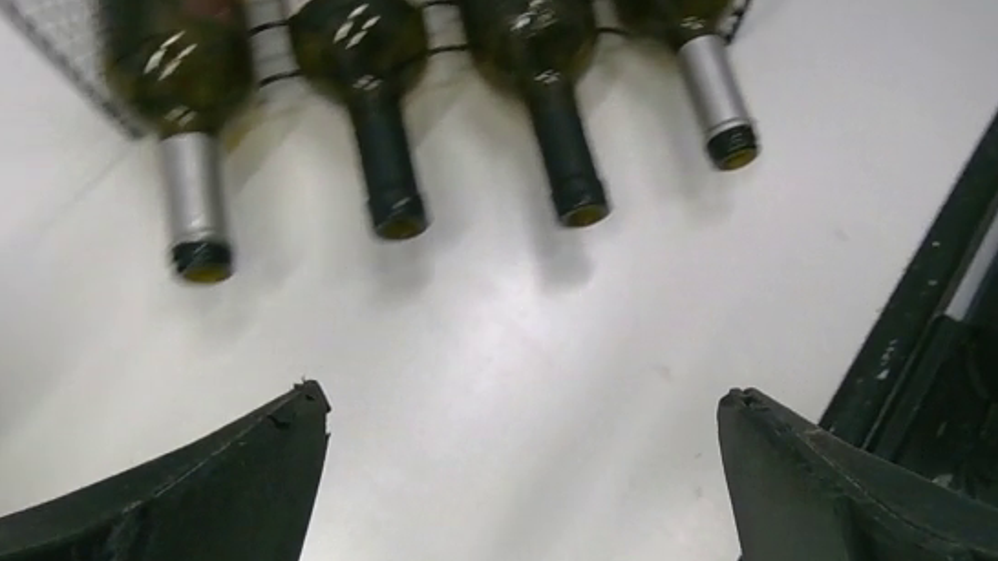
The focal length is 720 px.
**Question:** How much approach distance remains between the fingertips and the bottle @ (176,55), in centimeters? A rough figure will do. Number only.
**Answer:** 24

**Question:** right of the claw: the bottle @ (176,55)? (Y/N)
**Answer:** N.

